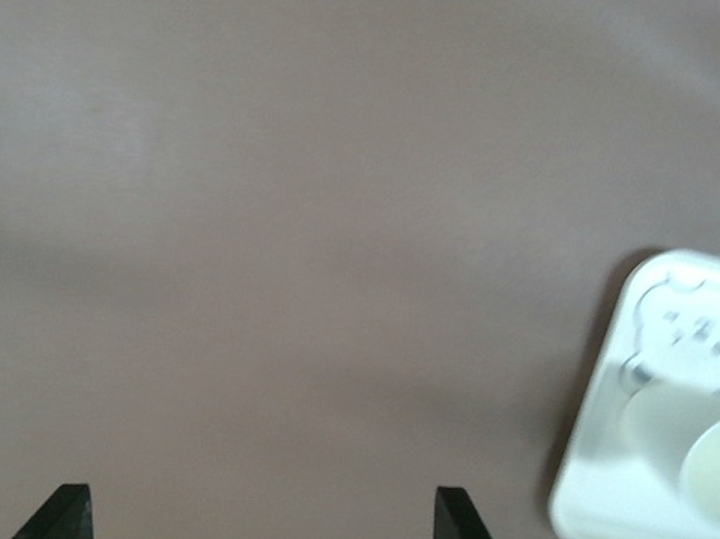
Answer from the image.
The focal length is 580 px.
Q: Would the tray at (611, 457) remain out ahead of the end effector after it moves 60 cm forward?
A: no
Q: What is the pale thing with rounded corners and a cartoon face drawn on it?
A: It looks like a white tray or dish with a cartoon animal printed on it, only partly in view.
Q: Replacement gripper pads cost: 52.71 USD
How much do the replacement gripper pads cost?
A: 52.71 USD
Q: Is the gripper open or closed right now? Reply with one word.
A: Open
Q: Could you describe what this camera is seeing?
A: The view is mostly a plain, slightly shiny brownish-grey surface. A white item with a cartoon animal drawing sits at the right edge, with something round and pale on it. Two dark gripper tips poke in from the bottom.
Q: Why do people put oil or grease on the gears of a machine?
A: Oil or grease reduces friction and wear so the gears turn smoothly and last longer.
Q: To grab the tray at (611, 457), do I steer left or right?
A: right
